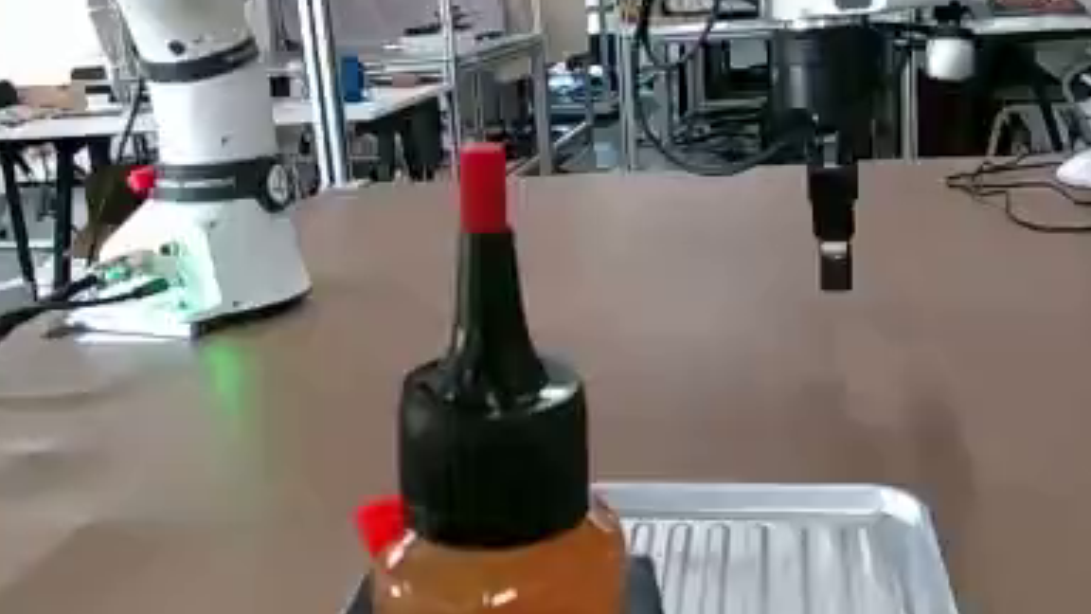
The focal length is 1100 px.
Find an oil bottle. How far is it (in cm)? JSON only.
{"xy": [501, 581], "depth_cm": 11.5}
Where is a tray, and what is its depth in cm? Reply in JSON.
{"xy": [816, 586], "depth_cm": 52.5}
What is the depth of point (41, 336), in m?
1.033
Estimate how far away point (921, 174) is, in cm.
146.5
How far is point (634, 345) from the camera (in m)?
0.891
